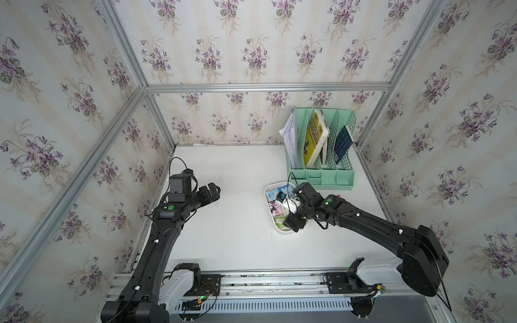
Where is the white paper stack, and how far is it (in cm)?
(288, 131), 87.9 cm
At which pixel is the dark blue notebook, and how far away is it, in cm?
(344, 141), 106.1 cm
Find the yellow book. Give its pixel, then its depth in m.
(317, 131), 0.961 m
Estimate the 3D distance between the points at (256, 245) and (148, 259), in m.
0.501
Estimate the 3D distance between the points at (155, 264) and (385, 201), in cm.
107.9
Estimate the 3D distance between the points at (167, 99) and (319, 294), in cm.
112.8
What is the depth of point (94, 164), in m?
0.641
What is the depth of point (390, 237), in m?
0.457
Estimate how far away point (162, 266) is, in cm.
44.9
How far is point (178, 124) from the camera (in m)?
1.157
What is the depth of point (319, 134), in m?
0.935
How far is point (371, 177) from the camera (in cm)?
113.0
